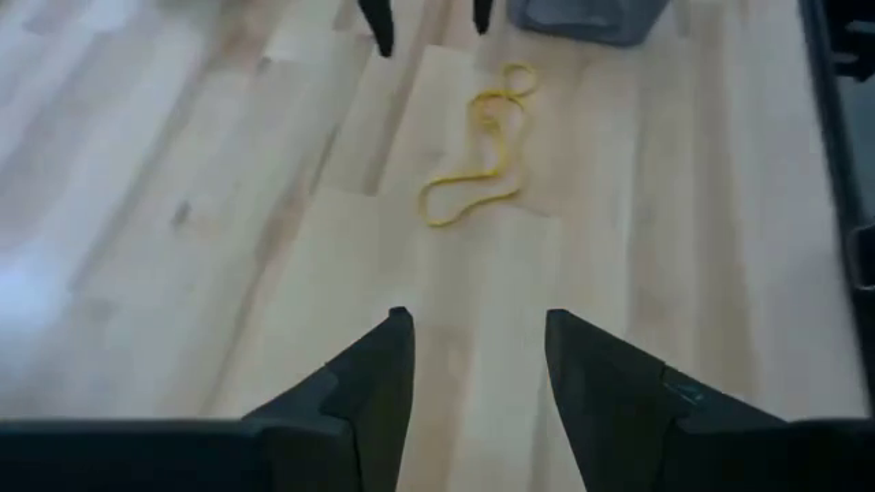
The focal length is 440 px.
How much should the claw move across and up or down to aim at the grey basket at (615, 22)? In millimetres, please. 130 to the right, 107 up
How far ahead of the fingertips is the grey basket, measured along the gripper's pointing direction? In millimetres, please. Digits only. 302
